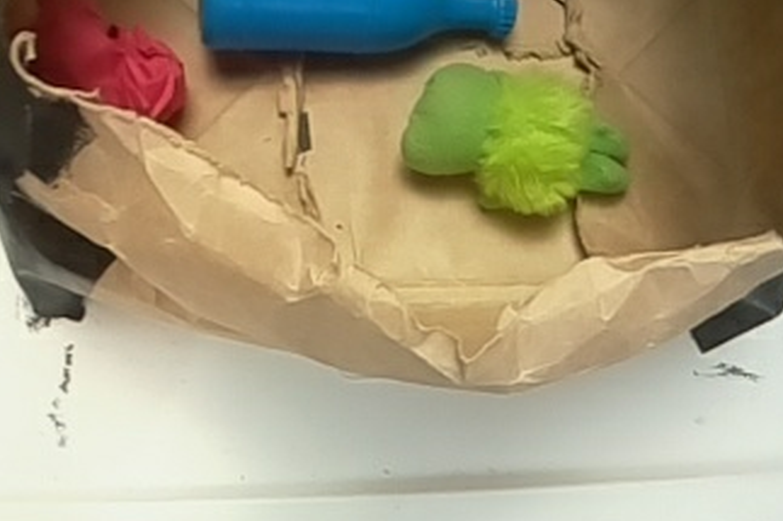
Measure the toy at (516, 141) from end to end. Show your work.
True size ≈ 7.5 cm
Edges: (406, 132), (626, 151)
Apparent size = √((626 - 406)² + (151 - 132)²) = 221 px
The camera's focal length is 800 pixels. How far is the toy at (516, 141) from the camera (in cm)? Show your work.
Depth = focal length × true size / apparent size = 800 × 7.5 / 221 = 27.1 cm
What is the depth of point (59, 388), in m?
0.289
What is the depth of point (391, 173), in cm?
29.1
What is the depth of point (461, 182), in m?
0.288
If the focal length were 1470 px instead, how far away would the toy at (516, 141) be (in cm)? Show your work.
Depth = focal length × true size / apparent size = 1470 × 7.5 / 221 = 49.9 cm
